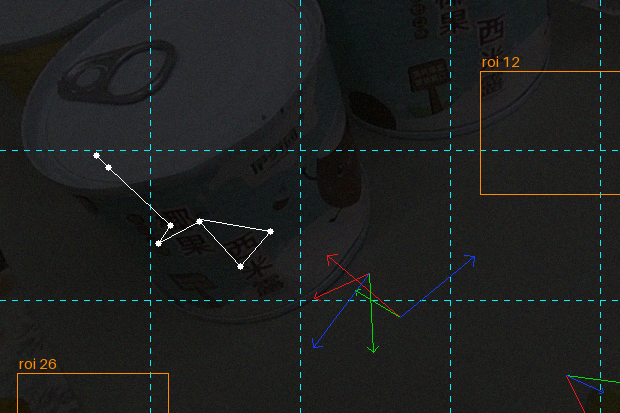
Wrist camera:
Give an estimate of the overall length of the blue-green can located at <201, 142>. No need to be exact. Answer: Around 0.09 meters
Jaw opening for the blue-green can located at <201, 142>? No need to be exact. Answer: Around 0.06 meters
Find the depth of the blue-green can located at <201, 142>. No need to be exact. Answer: Around 0.11 meters
